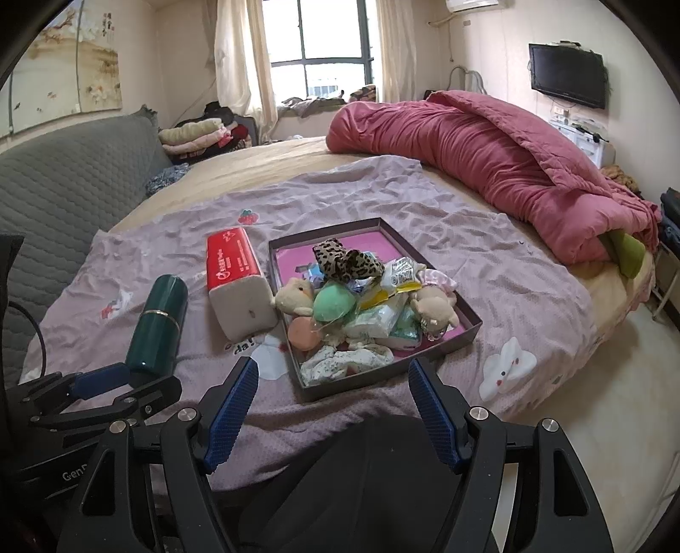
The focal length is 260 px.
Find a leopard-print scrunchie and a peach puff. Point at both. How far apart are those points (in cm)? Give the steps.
Leopard-print scrunchie: pixel (347, 262), depth ≈ 27.7 cm
Peach puff: pixel (304, 334), depth ≈ 28.8 cm
Offset in the image plane ≈ 9.1 cm
Depth offset = 28.8 - 27.7 = 1.1 cm
Straight-line distance = sqrt(offset in the image plane^2 + depth offset^2) = sqrt(9.1^2 + 1.1^2) = 9.2 cm
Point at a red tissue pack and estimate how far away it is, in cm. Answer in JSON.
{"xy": [236, 277], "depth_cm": 29.9}
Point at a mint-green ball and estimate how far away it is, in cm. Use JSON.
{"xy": [334, 302], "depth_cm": 28.7}
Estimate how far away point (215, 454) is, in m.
0.07
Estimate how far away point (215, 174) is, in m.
1.14
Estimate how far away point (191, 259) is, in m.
0.51
